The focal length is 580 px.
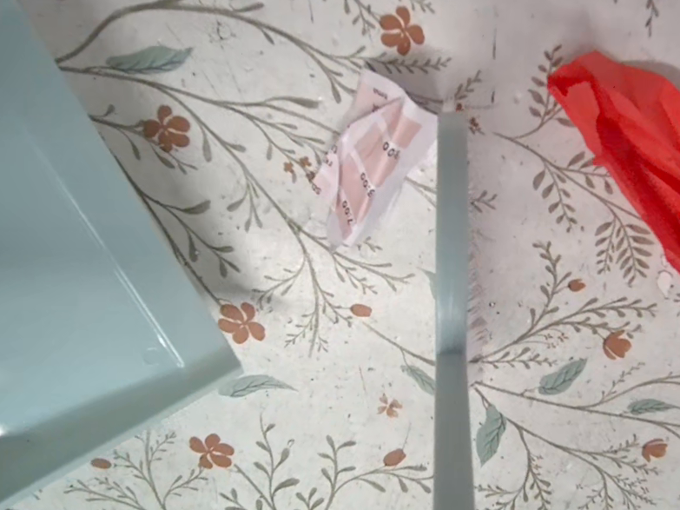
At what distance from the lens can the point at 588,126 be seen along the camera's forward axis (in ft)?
0.57

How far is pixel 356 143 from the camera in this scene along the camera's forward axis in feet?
0.70

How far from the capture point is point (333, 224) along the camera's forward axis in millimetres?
226

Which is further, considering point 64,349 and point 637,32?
point 64,349

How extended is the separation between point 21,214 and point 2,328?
41mm

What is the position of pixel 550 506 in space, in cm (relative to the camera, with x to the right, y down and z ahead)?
(10.0, 11.1, 25.9)

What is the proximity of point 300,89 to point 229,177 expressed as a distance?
41mm

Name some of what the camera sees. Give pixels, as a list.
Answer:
- brush (452, 294)

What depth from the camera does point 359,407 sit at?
0.835 feet

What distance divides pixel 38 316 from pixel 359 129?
0.428 feet

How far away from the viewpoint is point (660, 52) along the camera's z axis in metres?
0.18

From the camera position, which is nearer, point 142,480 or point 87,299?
point 87,299

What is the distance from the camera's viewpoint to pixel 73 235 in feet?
0.74

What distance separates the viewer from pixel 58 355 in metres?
0.24

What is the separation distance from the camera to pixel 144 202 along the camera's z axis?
23.5cm

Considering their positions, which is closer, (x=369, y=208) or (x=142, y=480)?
(x=369, y=208)

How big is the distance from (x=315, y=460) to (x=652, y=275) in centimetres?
16.4

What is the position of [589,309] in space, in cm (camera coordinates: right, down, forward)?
(10.2, 2.1, 22.1)
